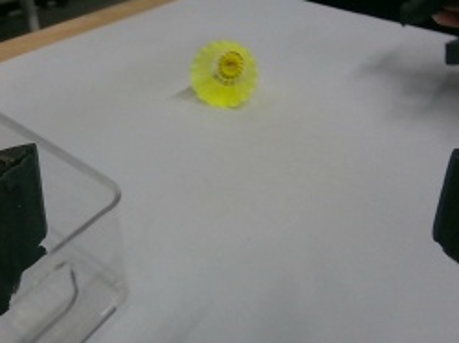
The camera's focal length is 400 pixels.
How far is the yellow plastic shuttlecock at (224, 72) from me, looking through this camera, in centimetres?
38.0 cm
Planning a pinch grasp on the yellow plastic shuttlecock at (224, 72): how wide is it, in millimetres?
61 mm
